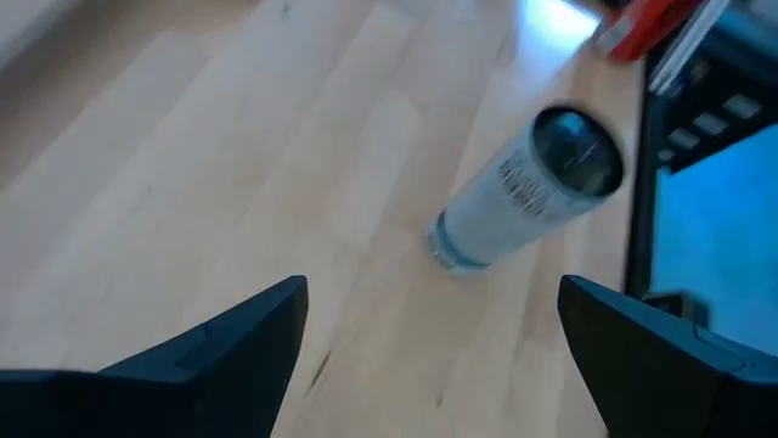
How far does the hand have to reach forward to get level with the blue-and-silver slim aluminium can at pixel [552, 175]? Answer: 0.086 meters ahead.
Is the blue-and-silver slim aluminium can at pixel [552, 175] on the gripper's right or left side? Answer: Right.
